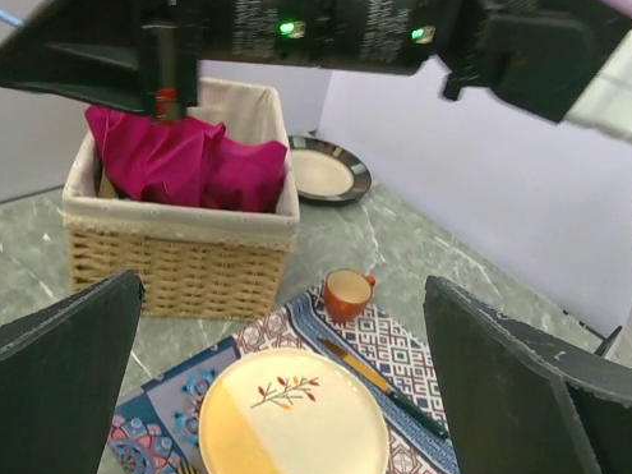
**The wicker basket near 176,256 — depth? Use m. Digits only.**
0.570

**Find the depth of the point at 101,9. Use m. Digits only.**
0.209

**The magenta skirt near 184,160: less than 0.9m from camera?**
yes

